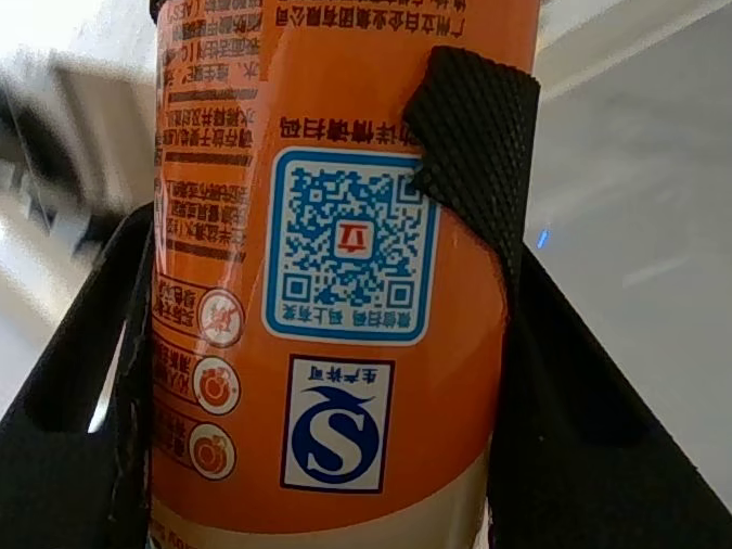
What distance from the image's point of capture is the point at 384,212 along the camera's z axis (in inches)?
3.40

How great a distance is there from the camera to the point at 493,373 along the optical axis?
100mm

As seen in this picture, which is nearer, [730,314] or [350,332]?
[350,332]

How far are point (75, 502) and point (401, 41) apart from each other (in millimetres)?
64

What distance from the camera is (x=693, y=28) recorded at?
681mm

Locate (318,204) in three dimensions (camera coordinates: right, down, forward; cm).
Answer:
(-0.6, -0.8, 8.5)

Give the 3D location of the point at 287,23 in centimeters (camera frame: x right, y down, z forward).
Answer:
(-0.9, -3.0, 8.2)

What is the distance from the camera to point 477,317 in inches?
3.74

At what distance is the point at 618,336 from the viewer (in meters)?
0.677

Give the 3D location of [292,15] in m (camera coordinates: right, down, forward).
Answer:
(-0.009, -0.030, 0.082)

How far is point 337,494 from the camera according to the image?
0.302 ft

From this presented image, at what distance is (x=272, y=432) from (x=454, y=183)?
0.038 meters

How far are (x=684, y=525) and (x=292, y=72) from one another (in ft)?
0.216

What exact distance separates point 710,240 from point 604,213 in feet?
0.291

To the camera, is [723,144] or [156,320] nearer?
[156,320]

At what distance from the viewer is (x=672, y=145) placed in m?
0.695

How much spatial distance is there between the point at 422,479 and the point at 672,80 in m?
0.684

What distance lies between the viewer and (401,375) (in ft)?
0.299

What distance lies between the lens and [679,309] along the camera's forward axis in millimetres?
671
